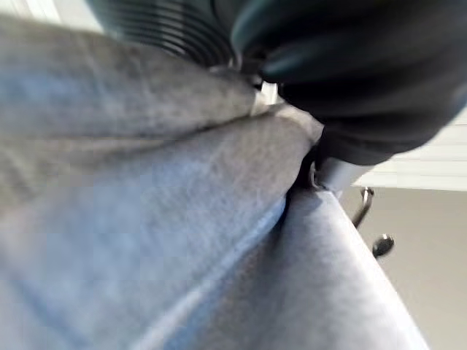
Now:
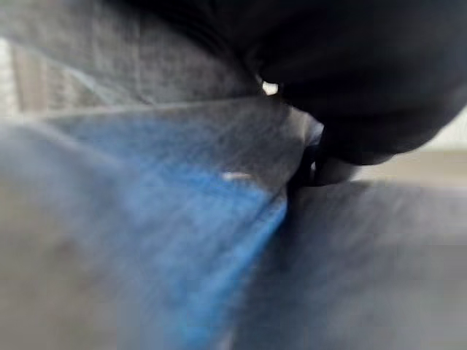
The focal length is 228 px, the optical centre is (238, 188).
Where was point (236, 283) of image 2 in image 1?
out of view
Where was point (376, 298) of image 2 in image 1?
out of view
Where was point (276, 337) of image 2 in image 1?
out of view
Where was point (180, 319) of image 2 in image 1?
out of view
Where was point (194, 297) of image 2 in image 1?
out of view
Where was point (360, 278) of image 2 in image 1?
out of view
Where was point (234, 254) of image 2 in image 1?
out of view
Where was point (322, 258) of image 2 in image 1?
out of view
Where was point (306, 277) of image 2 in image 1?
out of view
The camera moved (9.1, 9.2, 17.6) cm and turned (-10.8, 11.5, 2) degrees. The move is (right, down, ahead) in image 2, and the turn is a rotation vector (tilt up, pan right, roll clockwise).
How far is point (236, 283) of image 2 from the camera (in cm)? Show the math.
Same point in image 1: out of view, so can't triangulate
Depth by eye ~ 7.0 cm
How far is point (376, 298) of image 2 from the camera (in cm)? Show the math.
Same point in image 1: out of view, so can't triangulate
Depth by eye ~ 5.6 cm
